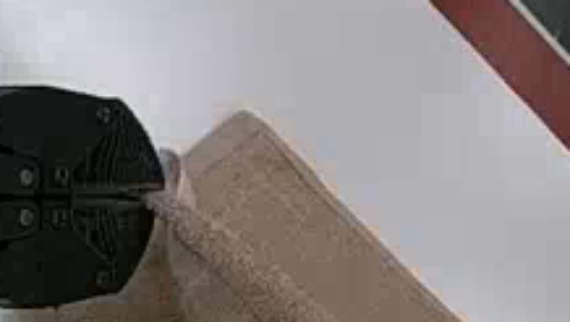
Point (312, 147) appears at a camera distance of 35.3 cm.
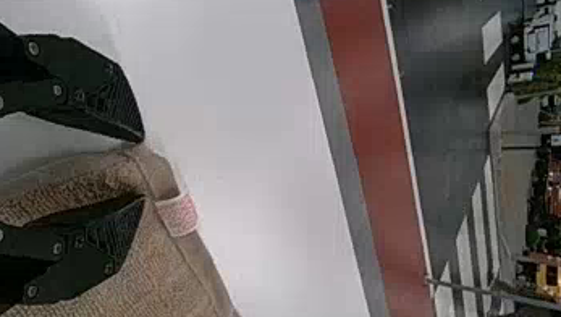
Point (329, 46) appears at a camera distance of 196.5 cm.
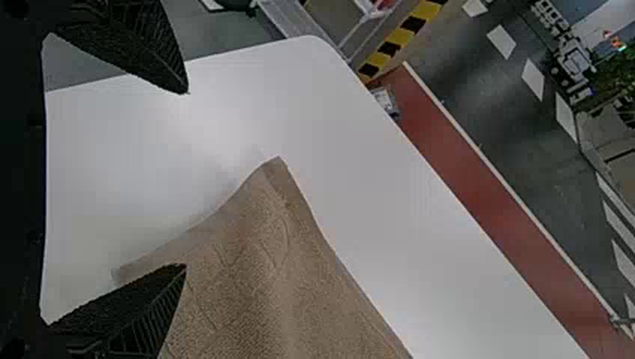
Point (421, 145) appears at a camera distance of 229.4 cm.
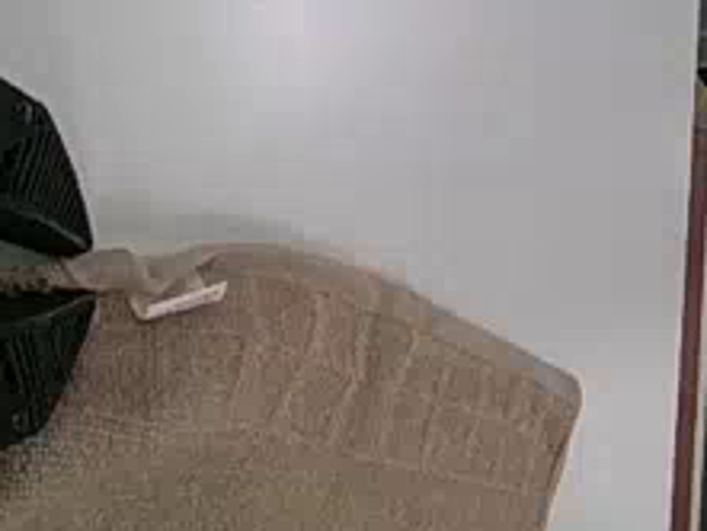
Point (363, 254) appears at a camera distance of 27.9 cm.
